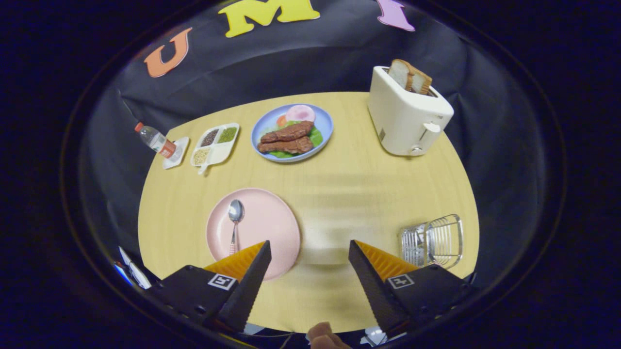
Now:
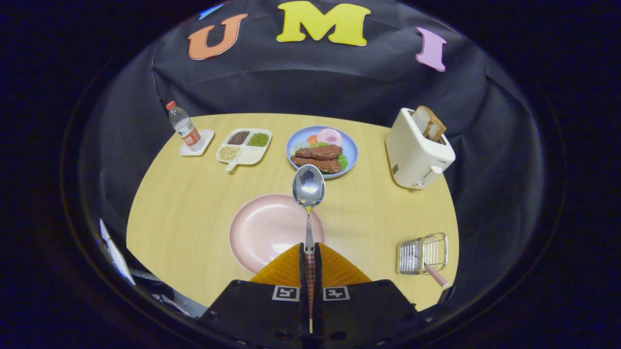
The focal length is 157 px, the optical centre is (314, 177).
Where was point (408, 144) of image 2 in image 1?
[391, 103]
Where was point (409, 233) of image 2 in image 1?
[413, 211]
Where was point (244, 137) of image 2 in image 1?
[214, 136]
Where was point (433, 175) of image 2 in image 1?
[431, 136]
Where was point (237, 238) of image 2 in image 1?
[217, 241]
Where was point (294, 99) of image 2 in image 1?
[260, 85]
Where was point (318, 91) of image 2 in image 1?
[282, 71]
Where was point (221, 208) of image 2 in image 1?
[202, 212]
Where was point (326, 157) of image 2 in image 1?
[293, 136]
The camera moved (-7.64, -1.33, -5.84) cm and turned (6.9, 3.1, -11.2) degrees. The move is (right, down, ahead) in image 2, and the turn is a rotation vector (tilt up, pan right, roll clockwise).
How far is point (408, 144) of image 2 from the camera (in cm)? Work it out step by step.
In image 1: (391, 103)
Lens distortion: too large to triangulate
Estimated depth ≈ 33.5 cm
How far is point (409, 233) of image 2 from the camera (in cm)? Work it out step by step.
In image 1: (413, 211)
Lens distortion: too large to triangulate
Estimated depth ≈ 31.5 cm
